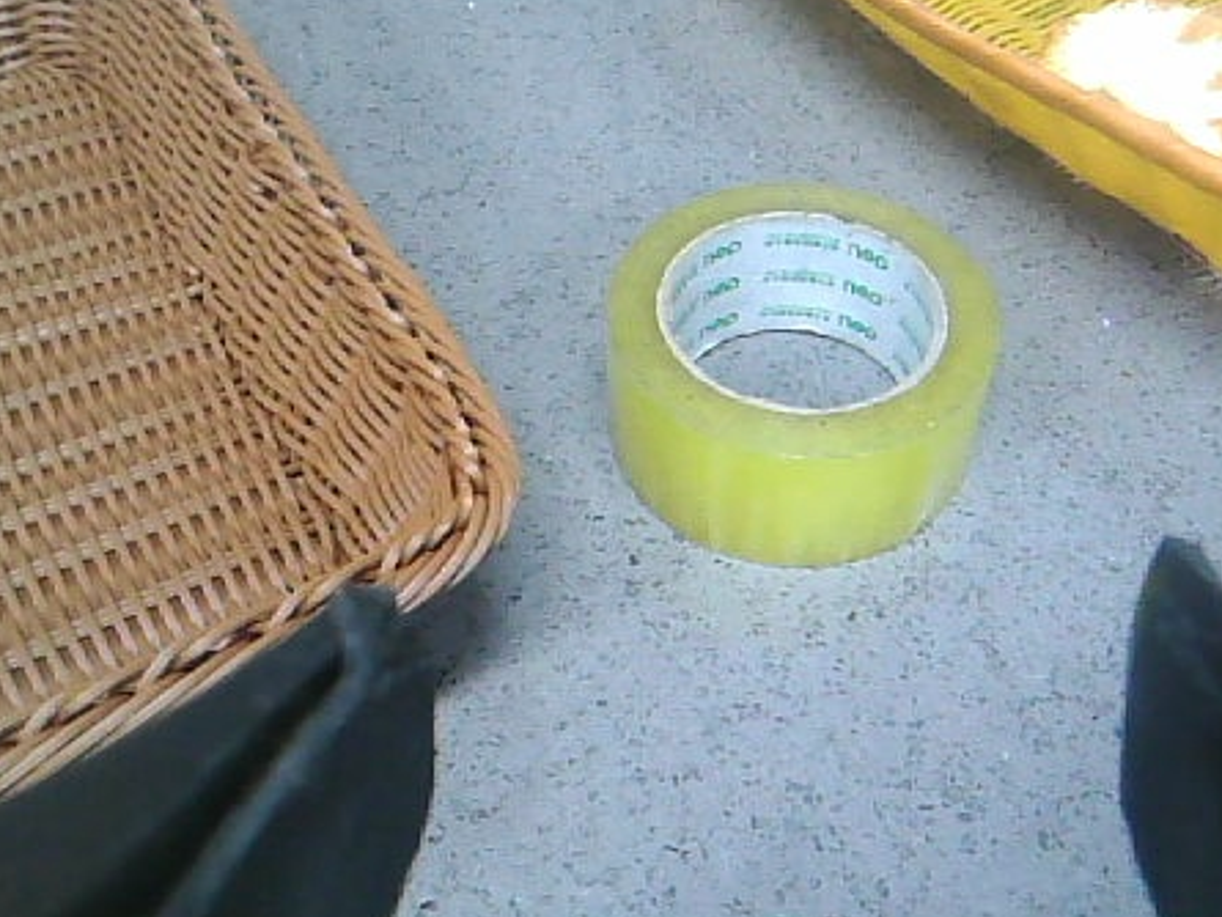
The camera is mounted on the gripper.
- Were the photo reflected across its horizontal midline, where would the brown basket at (212,413) end up, left or right?
- left
- Rotating the image by a half turn, which half holds the brown basket at (212,413), left or right?
- right
